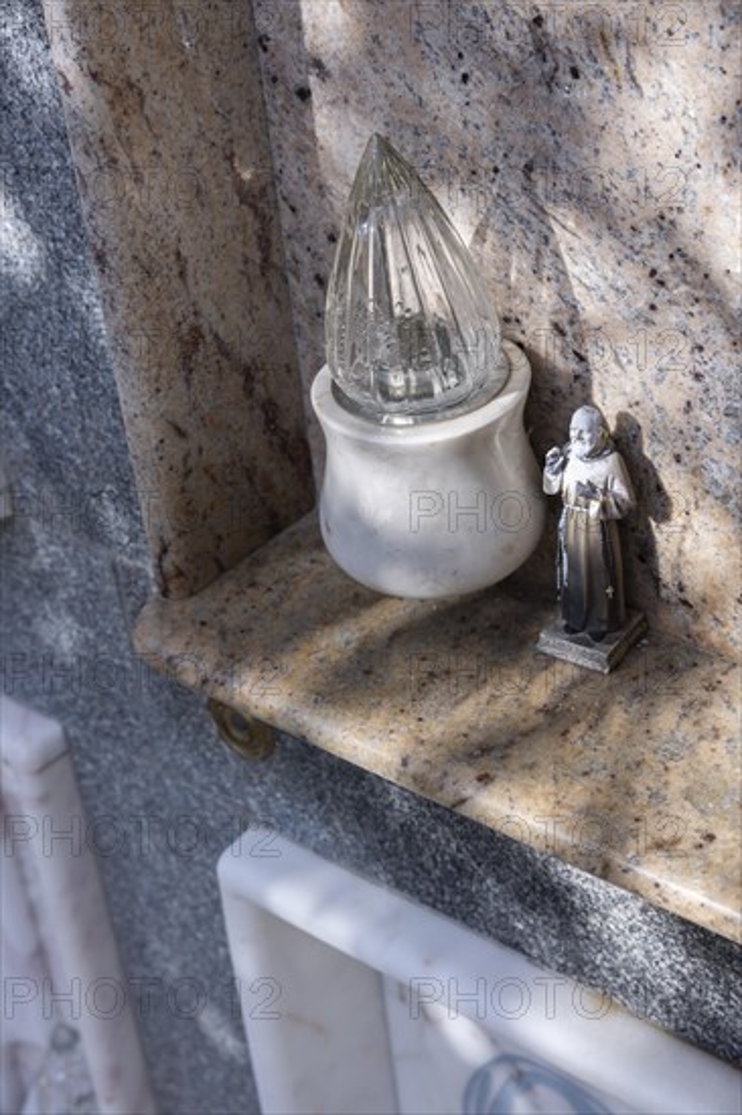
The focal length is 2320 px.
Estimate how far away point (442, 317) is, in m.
0.966
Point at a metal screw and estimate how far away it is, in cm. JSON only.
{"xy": [242, 730], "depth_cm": 112.8}
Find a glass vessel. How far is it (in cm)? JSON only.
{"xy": [408, 305], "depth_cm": 96.4}
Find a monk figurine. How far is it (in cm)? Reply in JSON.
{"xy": [588, 530], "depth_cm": 98.2}
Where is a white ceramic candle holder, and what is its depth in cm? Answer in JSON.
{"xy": [430, 493], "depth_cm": 98.4}
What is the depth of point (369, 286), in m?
0.962
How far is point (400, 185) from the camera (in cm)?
94.0
